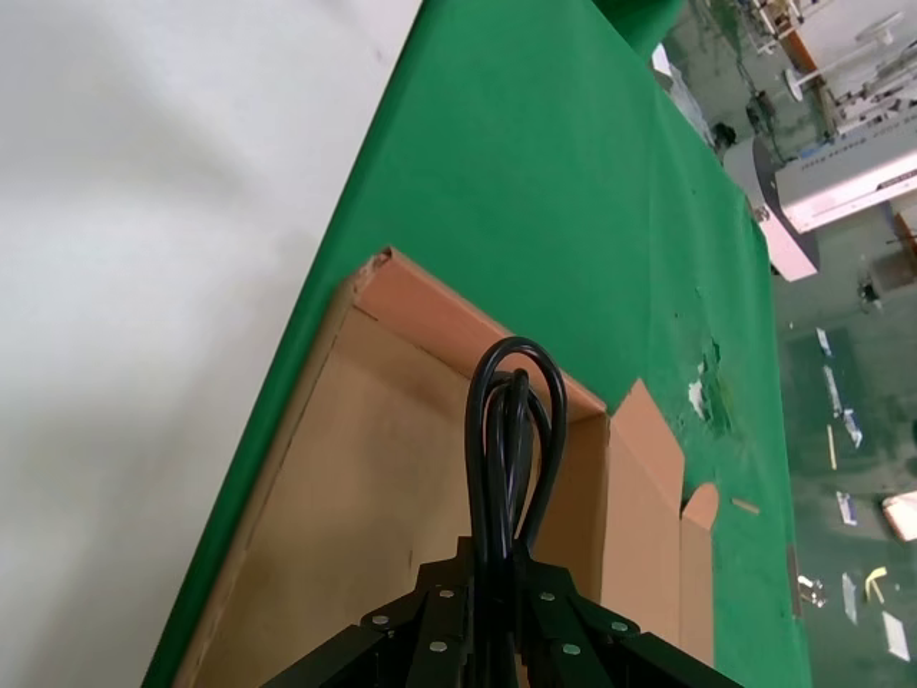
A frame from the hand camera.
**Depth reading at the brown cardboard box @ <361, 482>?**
28.2 cm.

